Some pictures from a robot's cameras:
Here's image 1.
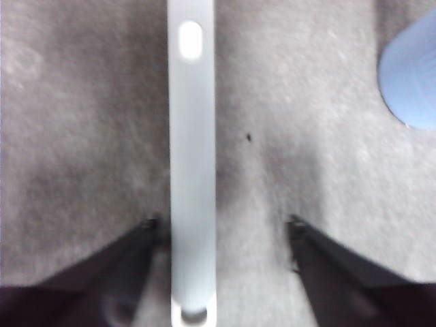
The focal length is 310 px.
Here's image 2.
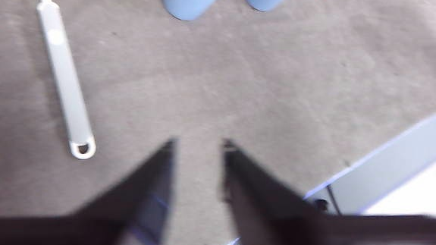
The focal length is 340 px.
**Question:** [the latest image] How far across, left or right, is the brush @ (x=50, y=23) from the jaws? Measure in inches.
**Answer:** left 6.0

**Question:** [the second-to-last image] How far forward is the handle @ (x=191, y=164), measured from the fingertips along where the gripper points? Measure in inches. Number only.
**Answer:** 0.4

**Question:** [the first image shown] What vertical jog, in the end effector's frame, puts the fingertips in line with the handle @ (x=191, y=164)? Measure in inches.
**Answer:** up 1.1

